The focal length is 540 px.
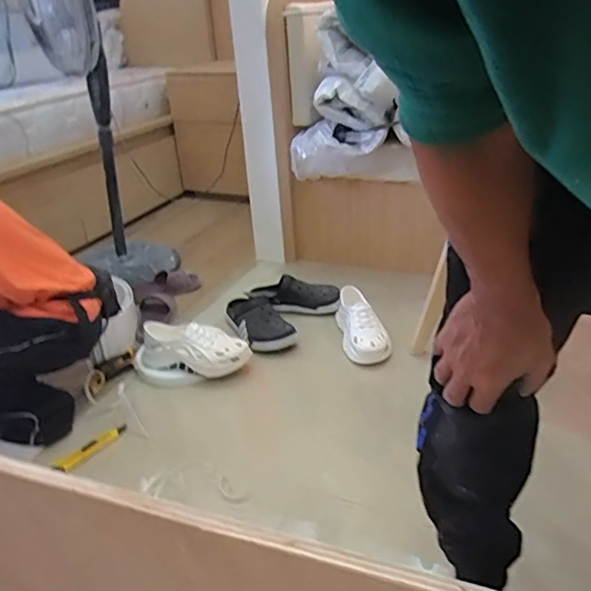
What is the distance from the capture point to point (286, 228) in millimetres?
1743

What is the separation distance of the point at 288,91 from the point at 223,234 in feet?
2.070

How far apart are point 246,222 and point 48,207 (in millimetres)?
692

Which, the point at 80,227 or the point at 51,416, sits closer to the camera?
the point at 51,416

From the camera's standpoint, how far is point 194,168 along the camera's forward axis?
6.987ft

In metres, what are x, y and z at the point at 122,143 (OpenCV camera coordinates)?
(-0.636, -0.560, 2.002)

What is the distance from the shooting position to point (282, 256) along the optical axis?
5.944ft

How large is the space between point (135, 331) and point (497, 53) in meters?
1.401

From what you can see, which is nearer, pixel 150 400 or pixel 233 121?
pixel 150 400

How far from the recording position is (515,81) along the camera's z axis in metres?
0.217

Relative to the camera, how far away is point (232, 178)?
2.159 metres

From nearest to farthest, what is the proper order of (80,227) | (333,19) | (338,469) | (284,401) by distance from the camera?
(338,469) < (284,401) < (333,19) < (80,227)

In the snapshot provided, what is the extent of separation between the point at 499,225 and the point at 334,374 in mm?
895

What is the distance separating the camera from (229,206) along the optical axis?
2.184m

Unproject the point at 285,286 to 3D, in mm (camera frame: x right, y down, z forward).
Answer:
(-28, -24, 1497)

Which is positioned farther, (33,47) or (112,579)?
(33,47)

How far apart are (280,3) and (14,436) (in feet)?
4.189

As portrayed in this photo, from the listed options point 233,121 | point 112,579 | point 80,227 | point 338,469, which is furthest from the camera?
point 233,121

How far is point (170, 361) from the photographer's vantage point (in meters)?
1.236

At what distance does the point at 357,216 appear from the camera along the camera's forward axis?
1647 mm

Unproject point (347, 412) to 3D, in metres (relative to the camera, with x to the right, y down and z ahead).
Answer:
(0.115, 0.261, 1.217)

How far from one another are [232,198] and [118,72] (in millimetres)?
972

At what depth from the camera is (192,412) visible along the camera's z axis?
1.162m
